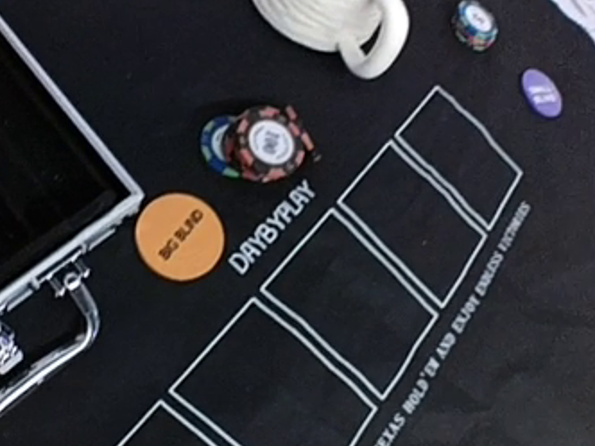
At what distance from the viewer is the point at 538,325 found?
40.8 centimetres

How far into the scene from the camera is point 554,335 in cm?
41.1

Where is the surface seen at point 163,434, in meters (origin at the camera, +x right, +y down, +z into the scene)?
(-0.065, 0.105, 0.284)

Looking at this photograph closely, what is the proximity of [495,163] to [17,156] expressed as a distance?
334 millimetres

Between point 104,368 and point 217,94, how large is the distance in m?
0.18

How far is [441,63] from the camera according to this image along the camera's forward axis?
466 mm

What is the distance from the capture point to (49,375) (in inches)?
10.58

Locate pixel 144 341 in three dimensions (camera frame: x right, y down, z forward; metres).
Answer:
(-0.077, 0.060, 0.298)

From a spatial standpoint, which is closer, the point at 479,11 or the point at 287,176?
the point at 287,176

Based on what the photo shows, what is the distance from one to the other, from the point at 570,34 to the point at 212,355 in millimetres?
498

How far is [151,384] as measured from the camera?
0.957ft

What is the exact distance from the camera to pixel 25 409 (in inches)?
10.30

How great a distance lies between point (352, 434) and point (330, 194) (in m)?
0.14

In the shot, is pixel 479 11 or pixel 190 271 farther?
pixel 479 11

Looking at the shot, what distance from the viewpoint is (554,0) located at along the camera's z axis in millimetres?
590

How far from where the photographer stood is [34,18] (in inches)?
13.31

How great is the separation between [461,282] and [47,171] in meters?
0.26

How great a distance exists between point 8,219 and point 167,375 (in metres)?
0.11

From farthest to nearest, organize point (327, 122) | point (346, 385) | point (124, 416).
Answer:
1. point (327, 122)
2. point (346, 385)
3. point (124, 416)

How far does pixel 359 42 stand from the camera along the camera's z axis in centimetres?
41.7

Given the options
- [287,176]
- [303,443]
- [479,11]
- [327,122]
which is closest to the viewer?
[303,443]

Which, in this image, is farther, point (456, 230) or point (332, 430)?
point (456, 230)

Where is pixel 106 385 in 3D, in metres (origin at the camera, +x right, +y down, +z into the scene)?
(-0.093, 0.080, 0.283)
